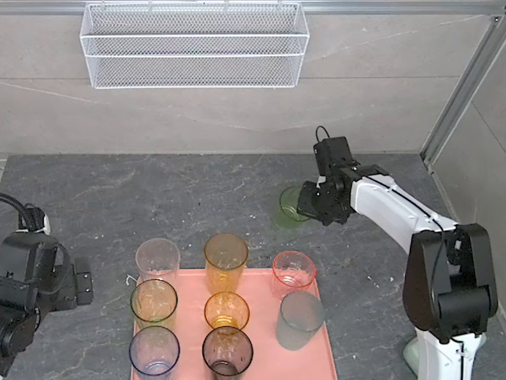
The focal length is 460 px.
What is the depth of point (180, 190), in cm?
116.3
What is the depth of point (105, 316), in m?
0.95
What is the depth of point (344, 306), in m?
0.96
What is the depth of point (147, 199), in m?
1.14
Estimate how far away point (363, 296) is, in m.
0.98
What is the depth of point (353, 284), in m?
0.99
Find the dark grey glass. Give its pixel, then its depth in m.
(226, 361), 0.868 m
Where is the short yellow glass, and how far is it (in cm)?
(223, 308), 91.0 cm
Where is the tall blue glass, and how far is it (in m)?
(155, 353), 0.853 m
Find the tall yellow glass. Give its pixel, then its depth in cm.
(230, 254), 87.4 cm
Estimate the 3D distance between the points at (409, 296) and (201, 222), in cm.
56.1
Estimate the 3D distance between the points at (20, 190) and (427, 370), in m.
0.95
